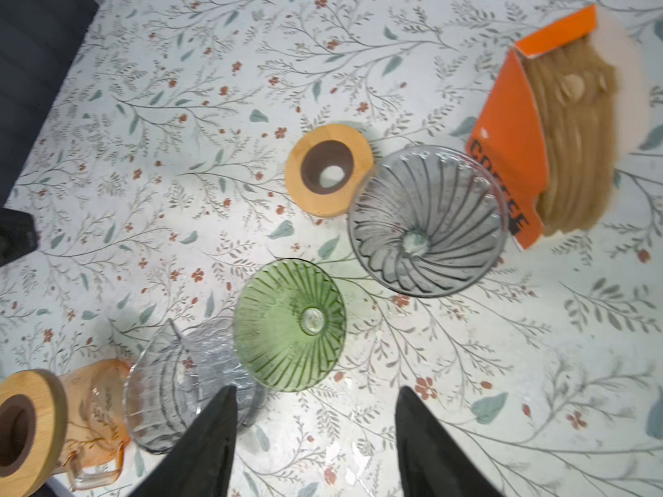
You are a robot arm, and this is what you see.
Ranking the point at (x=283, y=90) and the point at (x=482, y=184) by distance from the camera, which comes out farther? point at (x=283, y=90)
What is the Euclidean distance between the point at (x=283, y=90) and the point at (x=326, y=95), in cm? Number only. 6.3
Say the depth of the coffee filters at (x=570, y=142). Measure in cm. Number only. 19.8
